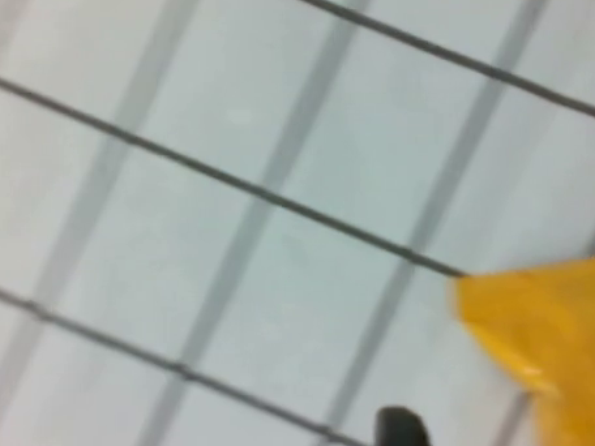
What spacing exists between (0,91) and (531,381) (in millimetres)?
153

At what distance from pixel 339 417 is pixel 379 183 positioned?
6.2 centimetres

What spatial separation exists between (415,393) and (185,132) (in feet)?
0.295

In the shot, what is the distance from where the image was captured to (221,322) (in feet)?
0.671

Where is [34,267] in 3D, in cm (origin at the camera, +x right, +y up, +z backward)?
(-6.8, -1.2, -20.6)

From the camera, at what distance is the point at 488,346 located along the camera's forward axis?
0.632 ft

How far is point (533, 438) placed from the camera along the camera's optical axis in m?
0.202

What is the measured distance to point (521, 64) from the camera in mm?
204

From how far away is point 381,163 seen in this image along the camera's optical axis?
0.670 feet

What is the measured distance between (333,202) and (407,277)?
0.027 m

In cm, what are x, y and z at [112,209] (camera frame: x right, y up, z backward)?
(-4.8, 0.4, -20.6)

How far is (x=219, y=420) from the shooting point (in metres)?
0.204

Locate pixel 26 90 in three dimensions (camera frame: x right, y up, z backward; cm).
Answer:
(-7.1, 3.4, -20.9)

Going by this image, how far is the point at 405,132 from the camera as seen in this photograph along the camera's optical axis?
20.4cm

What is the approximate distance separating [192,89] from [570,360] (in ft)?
0.378

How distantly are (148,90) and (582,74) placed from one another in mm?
111

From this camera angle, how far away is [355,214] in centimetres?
20.4

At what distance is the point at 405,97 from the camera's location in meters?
0.205
